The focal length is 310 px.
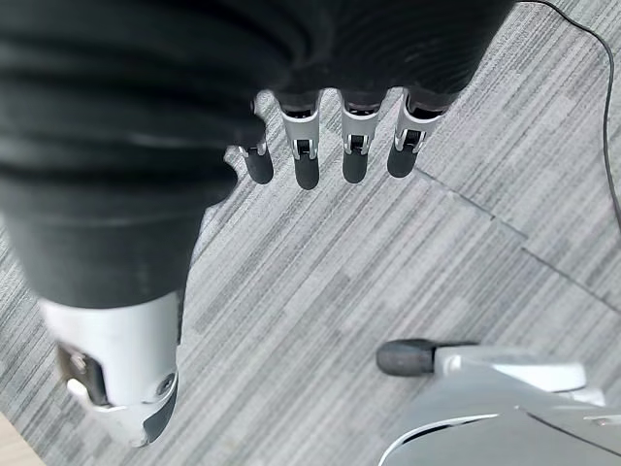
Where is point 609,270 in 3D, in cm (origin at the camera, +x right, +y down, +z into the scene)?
(51.9, 3.8, 50.2)

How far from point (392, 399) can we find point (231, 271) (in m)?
0.40

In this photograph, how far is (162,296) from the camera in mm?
70

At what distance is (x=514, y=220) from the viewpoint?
0.54m

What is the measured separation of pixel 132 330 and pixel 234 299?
599 mm

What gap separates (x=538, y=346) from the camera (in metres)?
0.51

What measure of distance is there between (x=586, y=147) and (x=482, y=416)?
57.3 cm

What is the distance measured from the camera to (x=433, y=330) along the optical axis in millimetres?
550

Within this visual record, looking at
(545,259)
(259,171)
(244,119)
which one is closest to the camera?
(244,119)

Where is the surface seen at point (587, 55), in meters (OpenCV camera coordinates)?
(0.532, -0.349, 0.547)

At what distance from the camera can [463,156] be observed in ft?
1.88

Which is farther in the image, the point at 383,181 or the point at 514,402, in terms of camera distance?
the point at 383,181

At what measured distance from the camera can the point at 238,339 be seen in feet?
2.09

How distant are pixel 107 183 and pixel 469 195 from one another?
623 millimetres

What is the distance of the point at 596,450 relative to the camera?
0.16 meters

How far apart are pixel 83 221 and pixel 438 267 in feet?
1.95

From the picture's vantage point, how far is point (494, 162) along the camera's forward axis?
22.03 inches

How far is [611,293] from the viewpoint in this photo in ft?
1.62

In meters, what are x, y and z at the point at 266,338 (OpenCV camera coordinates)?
(-0.059, 0.185, 0.624)

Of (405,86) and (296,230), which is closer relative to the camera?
(405,86)

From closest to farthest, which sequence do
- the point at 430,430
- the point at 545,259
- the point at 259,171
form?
the point at 259,171 → the point at 430,430 → the point at 545,259

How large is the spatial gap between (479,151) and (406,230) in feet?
0.64

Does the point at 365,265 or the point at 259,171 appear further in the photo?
the point at 365,265
